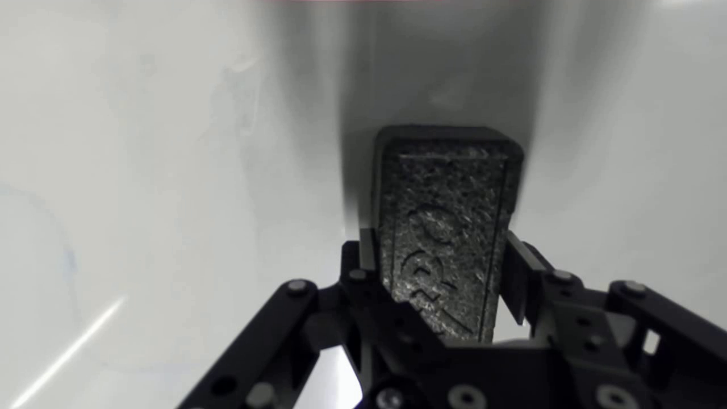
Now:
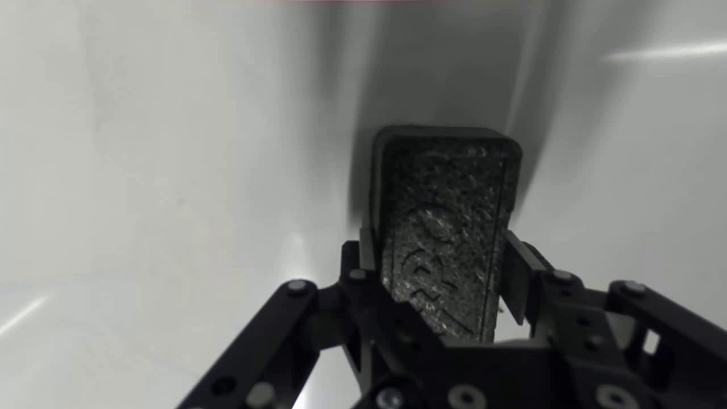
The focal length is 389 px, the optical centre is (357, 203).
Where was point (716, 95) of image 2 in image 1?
out of view
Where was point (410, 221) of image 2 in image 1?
moved
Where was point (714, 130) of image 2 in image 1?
out of view
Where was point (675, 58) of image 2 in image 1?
out of view
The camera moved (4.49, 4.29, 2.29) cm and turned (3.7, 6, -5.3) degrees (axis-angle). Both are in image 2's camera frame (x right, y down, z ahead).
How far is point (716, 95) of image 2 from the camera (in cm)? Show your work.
In image 1: out of view, so can't triangulate
Depth by eye: about 15.9 cm
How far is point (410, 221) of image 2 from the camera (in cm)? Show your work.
In image 1: it moved, so can't triangulate
Depth by eye: about 14.3 cm
